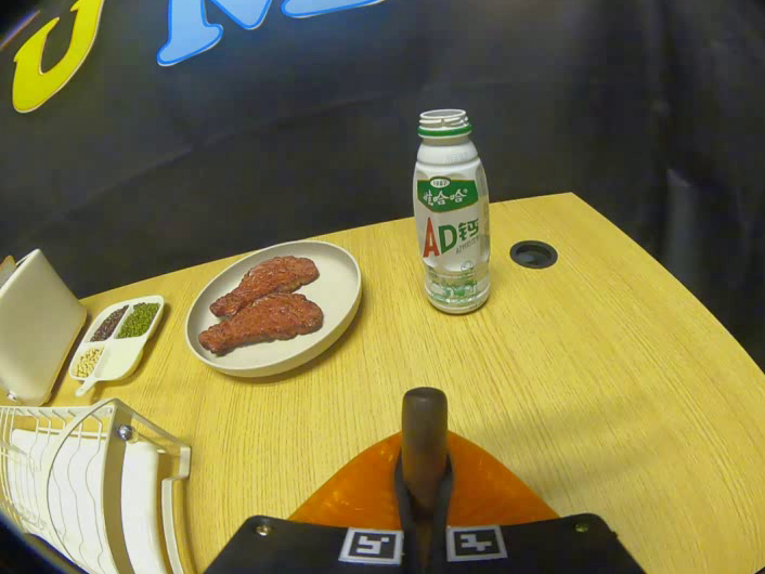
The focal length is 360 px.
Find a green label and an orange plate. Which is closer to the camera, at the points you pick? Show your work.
Green label: at (453, 210), depth ≈ 24.4 cm
Orange plate: at (362, 496), depth ≈ 9.0 cm
Depths: 9.0 < 24.4
Closer to the camera: orange plate
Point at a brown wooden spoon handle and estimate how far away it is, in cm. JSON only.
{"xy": [424, 433], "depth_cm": 10.0}
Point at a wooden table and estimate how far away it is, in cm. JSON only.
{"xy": [645, 401], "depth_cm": 21.9}
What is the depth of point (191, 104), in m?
0.342
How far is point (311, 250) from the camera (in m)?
0.397
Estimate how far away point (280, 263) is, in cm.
38.5
